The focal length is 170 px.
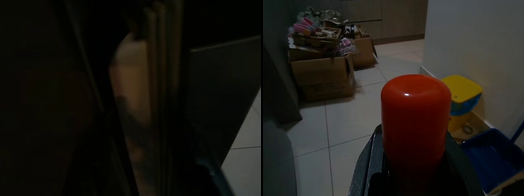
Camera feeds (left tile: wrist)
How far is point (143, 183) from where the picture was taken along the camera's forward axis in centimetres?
13.6

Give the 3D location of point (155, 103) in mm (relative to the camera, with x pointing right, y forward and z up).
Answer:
(14, 94, -4)

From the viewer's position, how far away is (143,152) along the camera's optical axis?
4.66 inches

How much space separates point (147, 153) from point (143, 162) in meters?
0.012

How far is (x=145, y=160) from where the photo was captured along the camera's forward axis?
12.3 cm

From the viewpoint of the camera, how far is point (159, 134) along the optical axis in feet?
0.337

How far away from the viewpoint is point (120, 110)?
0.101 meters

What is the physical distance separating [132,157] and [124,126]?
31 mm

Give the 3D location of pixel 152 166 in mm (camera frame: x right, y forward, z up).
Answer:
(16, 123, -51)

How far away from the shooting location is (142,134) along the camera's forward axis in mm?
108

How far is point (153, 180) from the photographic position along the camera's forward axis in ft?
0.430

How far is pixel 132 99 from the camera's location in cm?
10.3

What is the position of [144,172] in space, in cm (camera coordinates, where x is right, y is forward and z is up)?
(1.0, 13.0, -5.8)

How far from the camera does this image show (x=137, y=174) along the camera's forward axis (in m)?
0.132

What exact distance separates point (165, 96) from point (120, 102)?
0.028 m
